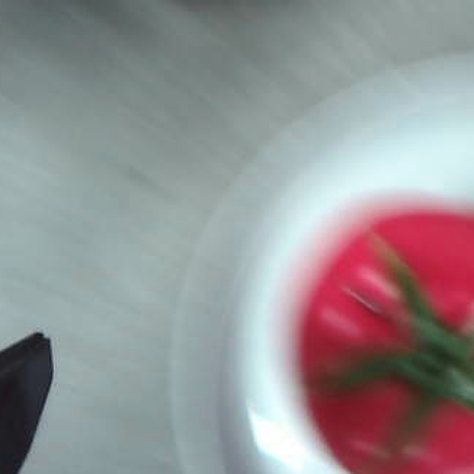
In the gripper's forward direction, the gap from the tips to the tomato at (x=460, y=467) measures 2.5 centimetres.
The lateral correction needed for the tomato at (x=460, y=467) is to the right.
